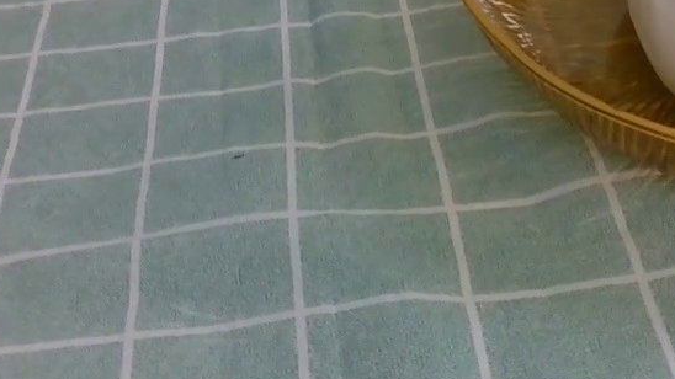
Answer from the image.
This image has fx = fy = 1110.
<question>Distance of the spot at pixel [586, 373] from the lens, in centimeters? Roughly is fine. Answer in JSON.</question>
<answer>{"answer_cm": 28}</answer>
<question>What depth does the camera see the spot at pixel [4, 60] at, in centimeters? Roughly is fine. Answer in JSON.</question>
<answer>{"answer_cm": 42}</answer>
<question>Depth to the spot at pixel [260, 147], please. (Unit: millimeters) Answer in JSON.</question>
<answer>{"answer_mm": 364}</answer>
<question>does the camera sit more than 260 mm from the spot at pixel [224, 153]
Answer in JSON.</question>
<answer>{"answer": true}</answer>
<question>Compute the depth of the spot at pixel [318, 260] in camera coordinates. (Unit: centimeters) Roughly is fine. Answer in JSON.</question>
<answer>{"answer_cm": 32}</answer>
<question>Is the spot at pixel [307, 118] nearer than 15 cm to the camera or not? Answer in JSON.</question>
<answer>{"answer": false}</answer>
